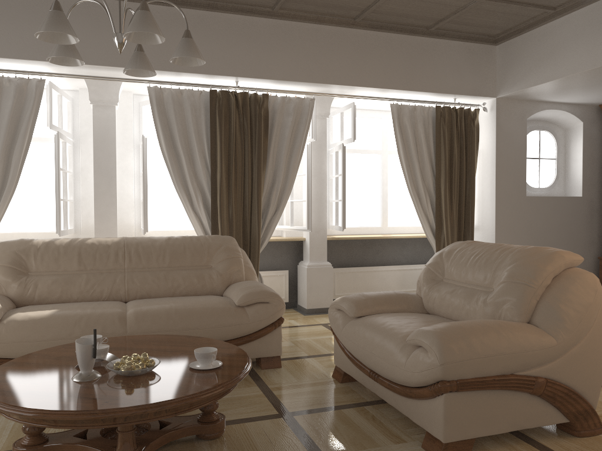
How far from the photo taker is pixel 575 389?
2507 mm

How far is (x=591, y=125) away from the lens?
19.8 ft

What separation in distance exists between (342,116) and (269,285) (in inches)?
79.5

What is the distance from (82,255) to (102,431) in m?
1.68

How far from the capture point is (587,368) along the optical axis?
2.53m

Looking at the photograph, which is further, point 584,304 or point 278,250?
point 278,250

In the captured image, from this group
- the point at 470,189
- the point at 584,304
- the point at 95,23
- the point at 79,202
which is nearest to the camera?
the point at 584,304

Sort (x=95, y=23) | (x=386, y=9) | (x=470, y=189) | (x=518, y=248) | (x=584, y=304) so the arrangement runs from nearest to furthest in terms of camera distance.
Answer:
(x=584, y=304)
(x=518, y=248)
(x=95, y=23)
(x=386, y=9)
(x=470, y=189)

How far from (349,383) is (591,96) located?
4.30 metres

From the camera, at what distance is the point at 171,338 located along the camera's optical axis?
2888mm

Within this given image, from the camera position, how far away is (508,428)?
2383mm

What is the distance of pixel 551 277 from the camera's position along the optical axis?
2628mm

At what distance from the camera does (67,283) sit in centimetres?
365

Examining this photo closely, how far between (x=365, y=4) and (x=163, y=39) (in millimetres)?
2901

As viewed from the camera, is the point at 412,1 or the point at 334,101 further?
the point at 334,101

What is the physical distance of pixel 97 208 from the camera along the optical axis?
483 cm

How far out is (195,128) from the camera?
4.73 m

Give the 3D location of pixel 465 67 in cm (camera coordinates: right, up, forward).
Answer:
(173, 165, 546)

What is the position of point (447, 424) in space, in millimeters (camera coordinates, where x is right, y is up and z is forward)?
(638, -872, 2277)

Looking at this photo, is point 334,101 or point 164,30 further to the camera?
point 334,101

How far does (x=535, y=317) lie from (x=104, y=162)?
389 centimetres

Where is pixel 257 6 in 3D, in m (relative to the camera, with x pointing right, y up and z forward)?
(-0.39, 1.93, 4.59)

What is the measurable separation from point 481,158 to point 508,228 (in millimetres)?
832
